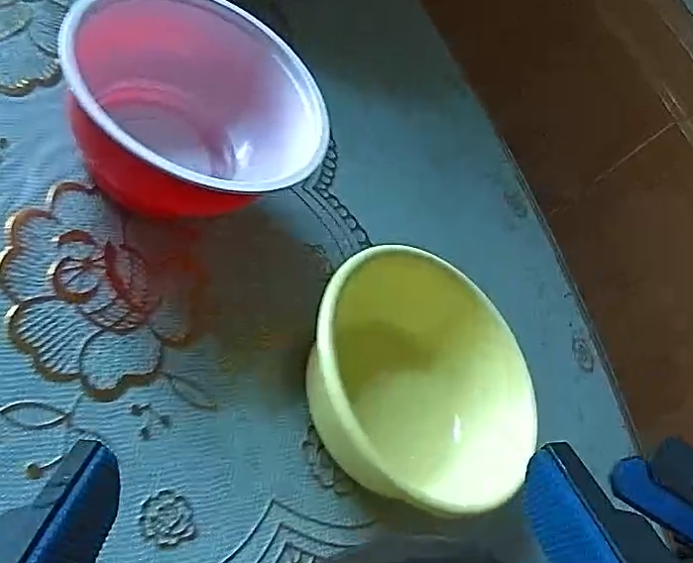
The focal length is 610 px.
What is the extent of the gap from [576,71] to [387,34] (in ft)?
2.640

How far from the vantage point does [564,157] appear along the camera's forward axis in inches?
45.10

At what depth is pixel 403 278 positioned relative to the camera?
27.0 centimetres

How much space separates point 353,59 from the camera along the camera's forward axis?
1.369ft

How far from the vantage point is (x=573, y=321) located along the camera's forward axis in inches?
16.57

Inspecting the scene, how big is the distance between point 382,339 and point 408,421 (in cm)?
4.0

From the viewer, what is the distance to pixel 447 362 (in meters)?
0.289

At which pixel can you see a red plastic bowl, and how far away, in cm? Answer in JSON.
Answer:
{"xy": [191, 99], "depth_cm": 27.4}

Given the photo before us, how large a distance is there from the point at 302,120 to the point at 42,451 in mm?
170

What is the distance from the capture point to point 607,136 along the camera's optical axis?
1075 mm

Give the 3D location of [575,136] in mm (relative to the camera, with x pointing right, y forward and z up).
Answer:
(457, 1125, 287)

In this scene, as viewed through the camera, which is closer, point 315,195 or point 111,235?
point 111,235

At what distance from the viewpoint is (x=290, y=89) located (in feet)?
0.868

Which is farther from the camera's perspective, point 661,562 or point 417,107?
point 417,107

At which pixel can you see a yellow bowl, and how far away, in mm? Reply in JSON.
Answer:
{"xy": [424, 382], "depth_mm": 287}

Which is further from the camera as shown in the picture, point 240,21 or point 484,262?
point 484,262

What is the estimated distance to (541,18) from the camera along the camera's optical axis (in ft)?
3.826

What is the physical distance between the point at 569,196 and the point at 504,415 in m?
0.978

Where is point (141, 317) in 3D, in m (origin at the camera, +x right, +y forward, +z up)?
(-0.079, 0.224, -0.014)
